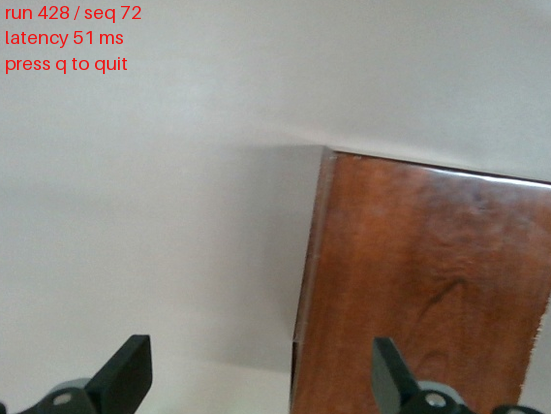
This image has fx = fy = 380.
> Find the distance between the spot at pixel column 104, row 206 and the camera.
64.1 centimetres
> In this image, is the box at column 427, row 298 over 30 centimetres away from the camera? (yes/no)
Yes
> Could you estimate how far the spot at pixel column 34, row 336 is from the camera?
69.6 centimetres
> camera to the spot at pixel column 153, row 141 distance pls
61.5 centimetres
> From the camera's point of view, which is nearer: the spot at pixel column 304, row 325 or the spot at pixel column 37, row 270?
The spot at pixel column 304, row 325
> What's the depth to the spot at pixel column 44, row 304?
68.2 centimetres
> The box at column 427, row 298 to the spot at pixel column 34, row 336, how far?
69.3 centimetres
